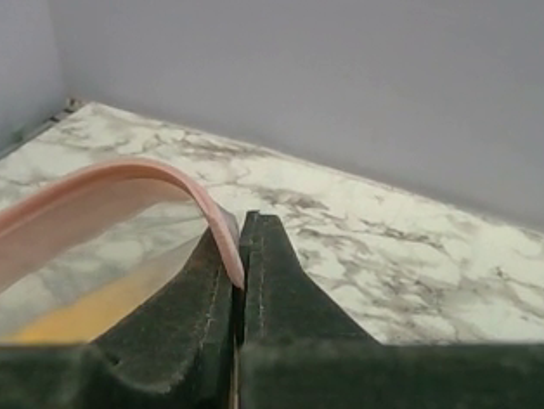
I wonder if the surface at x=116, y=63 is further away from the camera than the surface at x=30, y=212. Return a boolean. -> true
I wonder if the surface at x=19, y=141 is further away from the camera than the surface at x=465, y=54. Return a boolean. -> true
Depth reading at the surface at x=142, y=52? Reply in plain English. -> That's 95.6 centimeters.
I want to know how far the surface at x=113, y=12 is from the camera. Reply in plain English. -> 93.9 centimeters.
